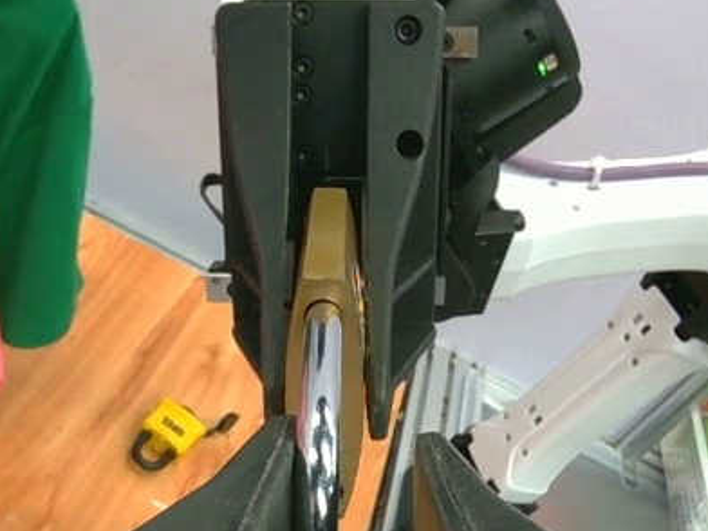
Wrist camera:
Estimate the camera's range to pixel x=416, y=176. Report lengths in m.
~0.214 m
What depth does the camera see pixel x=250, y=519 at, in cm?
~9.0 cm
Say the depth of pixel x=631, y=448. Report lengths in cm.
~95.4 cm
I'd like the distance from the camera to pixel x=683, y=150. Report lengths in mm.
~765 mm
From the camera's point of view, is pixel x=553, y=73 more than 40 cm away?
no
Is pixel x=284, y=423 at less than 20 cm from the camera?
yes
